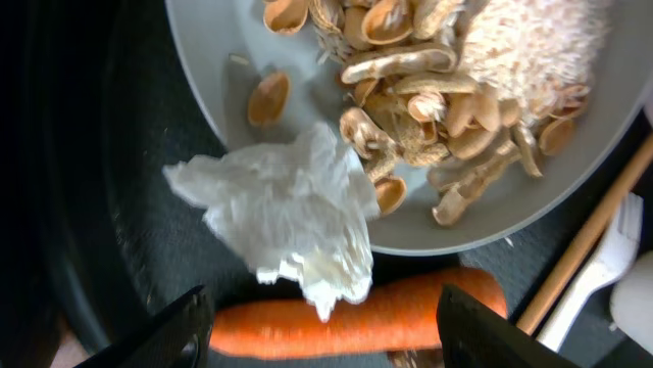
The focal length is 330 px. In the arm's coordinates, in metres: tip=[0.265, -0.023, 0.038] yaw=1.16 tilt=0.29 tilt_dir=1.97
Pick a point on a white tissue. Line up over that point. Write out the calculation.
White tissue: pixel (281, 219)
Where the gripper would land: (319, 288)
Gap right in the picture ≈ -0.011 m
Gap up in the picture ≈ 0.023 m
Picture right, in the arm's axes = (cos(yaw), sin(yaw)) = (cos(1.16), sin(1.16)) = (0.399, 0.917)
Picture up, in the arm's axes = (-sin(yaw), cos(yaw)) = (-0.917, 0.399)
Move = gap right × picture right + gap up × picture up = -0.011 × (0.399, 0.917) + 0.023 × (-0.917, 0.399) = (-0.025, -0.001) m
Target = tip + move = (0.265, -0.023) + (-0.025, -0.001) = (0.240, -0.024) m
Distance to move = √((-0.025)² + (-0.001)²) = 0.025 m
Lined up before the move (within 0.02 m)? 0.025 ≥ 0.02, so no
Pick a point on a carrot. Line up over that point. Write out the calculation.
Carrot: pixel (352, 322)
Where the gripper would land: (319, 288)
Gap right in the picture ≈ 0.018 m
Gap up in the picture ≈ -0.031 m
Picture right, in the arm's axes = (cos(yaw), sin(yaw)) = (cos(1.16), sin(1.16)) = (0.399, 0.917)
Picture up, in the arm's axes = (-sin(yaw), cos(yaw)) = (-0.917, 0.399)
Move = gap right × picture right + gap up × picture up = 0.018 × (0.399, 0.917) + (-0.031) × (-0.917, 0.399) = (0.036, 0.004) m
Target = tip + move = (0.265, -0.023) + (0.036, 0.004) = (0.301, -0.019) m
Distance to move = √(0.036² + 0.004²) = 0.036 m
Lined up before the move (within 0.02 m)? 0.036 ≥ 0.02, so no
